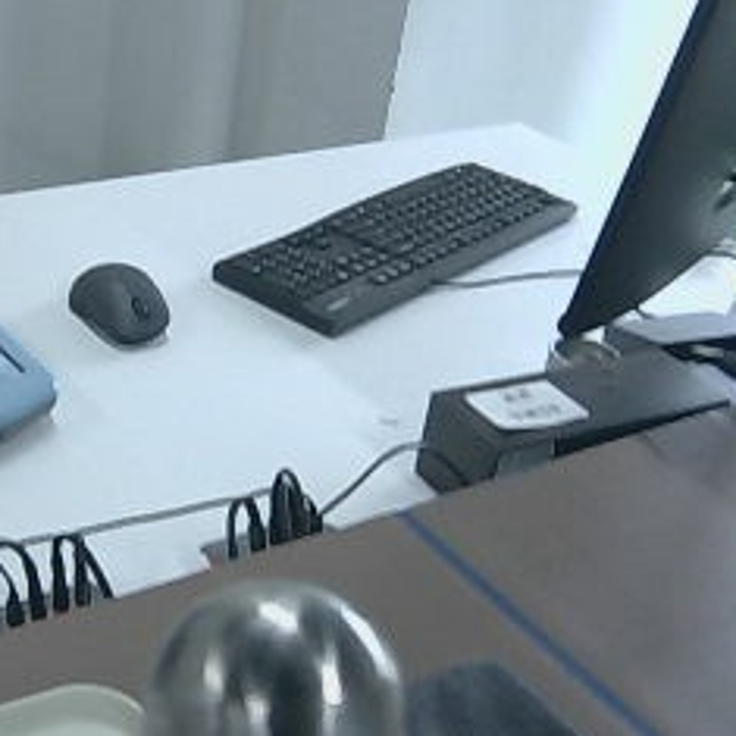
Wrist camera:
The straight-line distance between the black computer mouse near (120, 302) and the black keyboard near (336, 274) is 225 millimeters.
